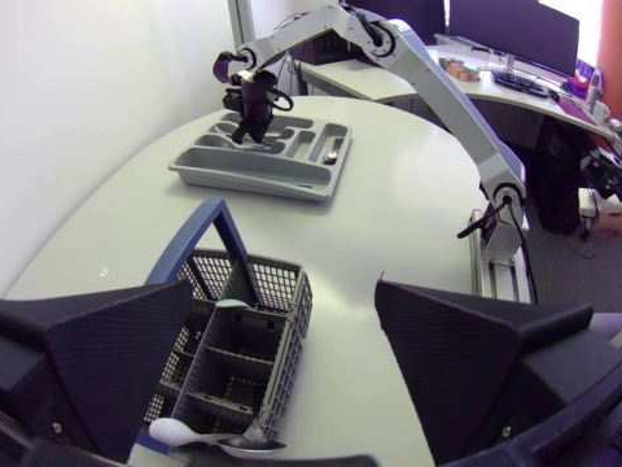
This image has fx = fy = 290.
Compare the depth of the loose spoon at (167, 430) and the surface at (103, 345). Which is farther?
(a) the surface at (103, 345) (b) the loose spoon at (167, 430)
(b)
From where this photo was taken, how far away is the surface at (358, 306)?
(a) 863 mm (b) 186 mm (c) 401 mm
(c)
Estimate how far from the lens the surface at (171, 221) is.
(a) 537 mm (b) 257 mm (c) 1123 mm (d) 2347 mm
(a)
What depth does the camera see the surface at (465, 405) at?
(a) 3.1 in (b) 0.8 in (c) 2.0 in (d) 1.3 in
(c)
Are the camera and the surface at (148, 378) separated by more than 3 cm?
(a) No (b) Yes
(b)
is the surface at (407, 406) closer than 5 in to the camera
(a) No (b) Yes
(a)
